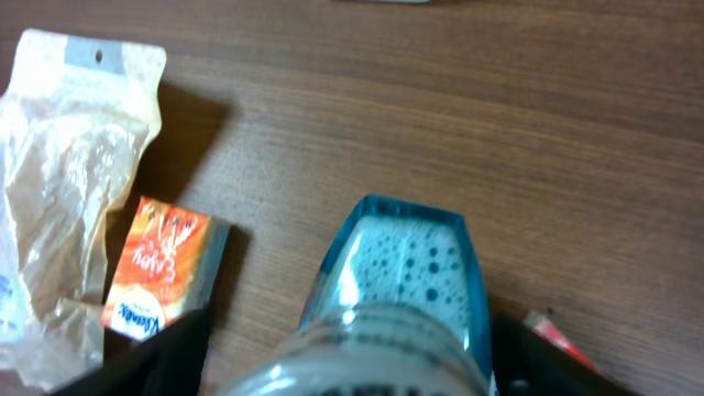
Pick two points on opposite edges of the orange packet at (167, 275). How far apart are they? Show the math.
Real span ≈ 5.3 cm
Opposite edges: (118, 260), (210, 289)
Apparent span = √((210 - 118)² + (289 - 260)²) = 96 px
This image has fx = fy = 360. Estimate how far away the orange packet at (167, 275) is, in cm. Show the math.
Depth = focal length · real span / apparent span = 360 · 5.3 / 96 = 19.9 cm
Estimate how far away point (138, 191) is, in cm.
23.9
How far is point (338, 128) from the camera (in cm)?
22.1
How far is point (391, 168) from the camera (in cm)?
20.9
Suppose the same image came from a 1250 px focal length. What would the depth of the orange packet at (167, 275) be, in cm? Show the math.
Depth = focal length · real span / apparent span = 1250 · 5.3 / 96 = 69.0 cm
